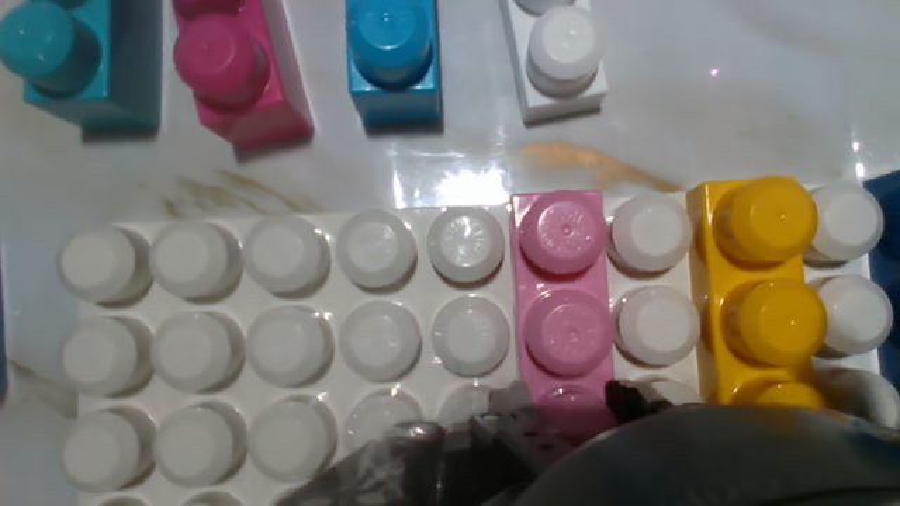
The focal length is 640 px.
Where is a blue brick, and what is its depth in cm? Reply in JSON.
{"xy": [394, 56], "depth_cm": 20.6}
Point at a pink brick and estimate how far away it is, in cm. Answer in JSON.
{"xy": [564, 304], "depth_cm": 20.7}
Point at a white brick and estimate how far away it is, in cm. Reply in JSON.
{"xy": [560, 56], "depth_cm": 22.1}
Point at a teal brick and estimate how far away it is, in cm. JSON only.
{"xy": [63, 56], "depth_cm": 21.0}
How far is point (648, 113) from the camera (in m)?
0.258
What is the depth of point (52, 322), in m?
0.256
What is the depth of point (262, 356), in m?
0.215
